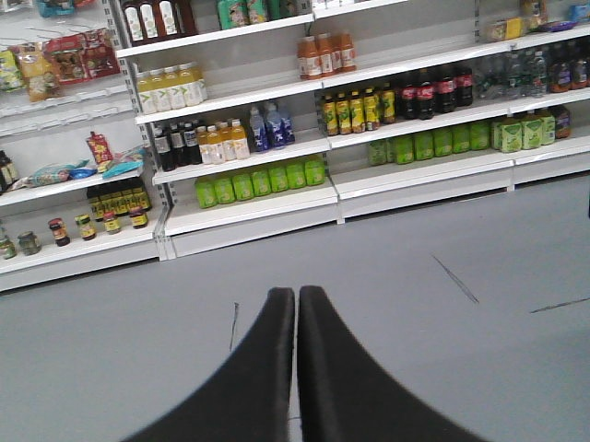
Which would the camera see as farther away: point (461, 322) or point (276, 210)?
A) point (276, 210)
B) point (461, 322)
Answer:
A
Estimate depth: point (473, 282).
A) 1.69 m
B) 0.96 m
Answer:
A
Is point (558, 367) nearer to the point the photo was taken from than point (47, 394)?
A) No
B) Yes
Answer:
B
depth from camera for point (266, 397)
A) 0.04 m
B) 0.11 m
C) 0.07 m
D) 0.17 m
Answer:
C
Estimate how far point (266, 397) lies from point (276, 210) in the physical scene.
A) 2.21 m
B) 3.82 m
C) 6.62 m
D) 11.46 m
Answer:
A
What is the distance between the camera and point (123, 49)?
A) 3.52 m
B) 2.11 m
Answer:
B
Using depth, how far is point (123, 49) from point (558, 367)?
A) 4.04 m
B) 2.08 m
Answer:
B
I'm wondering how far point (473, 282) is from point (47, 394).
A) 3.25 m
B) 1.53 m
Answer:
B
